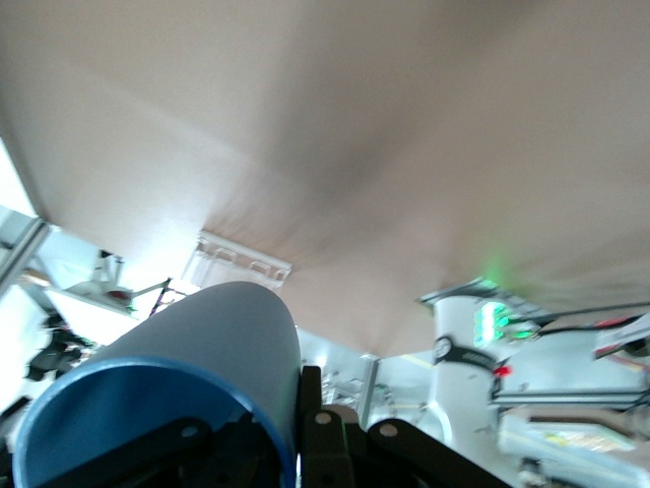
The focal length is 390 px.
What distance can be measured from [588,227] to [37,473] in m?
0.651

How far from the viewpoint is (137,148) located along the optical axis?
0.702m

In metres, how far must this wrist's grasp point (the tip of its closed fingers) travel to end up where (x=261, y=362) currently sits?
0.042

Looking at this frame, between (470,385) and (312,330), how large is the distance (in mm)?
731

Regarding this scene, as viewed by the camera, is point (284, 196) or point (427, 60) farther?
point (284, 196)

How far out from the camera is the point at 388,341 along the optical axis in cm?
126.7

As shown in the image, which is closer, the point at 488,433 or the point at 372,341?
the point at 488,433

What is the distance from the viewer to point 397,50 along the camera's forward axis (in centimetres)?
41.0

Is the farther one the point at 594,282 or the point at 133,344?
the point at 594,282

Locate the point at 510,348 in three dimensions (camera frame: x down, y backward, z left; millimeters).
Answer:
(215, -821, -384)

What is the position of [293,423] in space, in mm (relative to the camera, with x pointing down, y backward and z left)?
(56, -123, 11)

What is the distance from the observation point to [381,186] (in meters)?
0.613

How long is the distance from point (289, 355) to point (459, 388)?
694 millimetres

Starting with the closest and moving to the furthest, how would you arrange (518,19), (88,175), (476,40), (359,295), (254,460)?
(254,460)
(518,19)
(476,40)
(88,175)
(359,295)

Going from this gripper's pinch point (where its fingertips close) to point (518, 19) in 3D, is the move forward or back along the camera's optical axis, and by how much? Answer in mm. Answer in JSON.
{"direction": "forward", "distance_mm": 188}

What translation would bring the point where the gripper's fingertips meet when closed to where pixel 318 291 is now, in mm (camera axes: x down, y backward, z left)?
(63, -894, 14)

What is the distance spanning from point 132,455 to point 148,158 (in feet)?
2.338

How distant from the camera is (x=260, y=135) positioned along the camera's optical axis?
1.915 ft

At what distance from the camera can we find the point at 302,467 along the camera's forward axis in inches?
3.55

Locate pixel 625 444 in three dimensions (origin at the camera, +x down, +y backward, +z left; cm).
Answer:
(75.3, -147.6, -112.6)

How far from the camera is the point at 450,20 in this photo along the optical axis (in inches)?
14.52

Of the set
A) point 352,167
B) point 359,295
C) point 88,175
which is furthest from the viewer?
point 359,295

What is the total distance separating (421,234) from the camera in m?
0.696

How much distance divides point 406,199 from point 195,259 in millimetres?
642

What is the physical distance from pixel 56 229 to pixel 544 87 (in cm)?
131.9

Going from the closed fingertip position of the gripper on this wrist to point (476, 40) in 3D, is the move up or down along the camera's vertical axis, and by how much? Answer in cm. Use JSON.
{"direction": "up", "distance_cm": 25.9}

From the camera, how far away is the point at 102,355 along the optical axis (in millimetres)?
112
